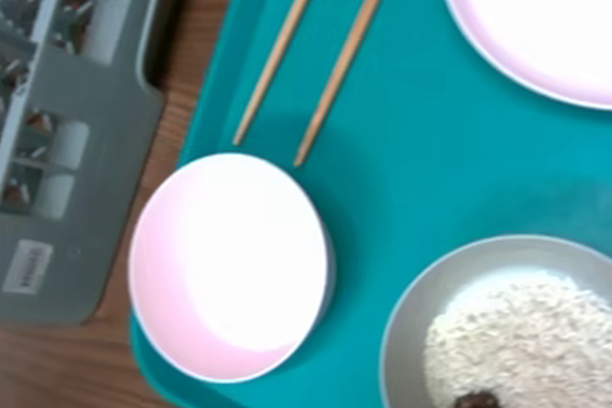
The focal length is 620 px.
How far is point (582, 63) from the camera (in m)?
0.288
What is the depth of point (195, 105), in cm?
39.9
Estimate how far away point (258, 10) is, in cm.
37.5
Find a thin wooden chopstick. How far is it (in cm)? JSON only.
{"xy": [374, 0], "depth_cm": 33.9}
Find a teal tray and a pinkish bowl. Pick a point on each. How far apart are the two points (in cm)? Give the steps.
Teal tray: pixel (456, 159), depth ≈ 31.8 cm
Pinkish bowl: pixel (231, 250), depth ≈ 36.3 cm
Difference across the image ≈ 12.6 cm
Depth difference = 36.3 − 31.8 = 4.5 cm
Total distance = √(difference across the image² + depth difference²) = √(12.6² + 4.5²) = 13.4 cm
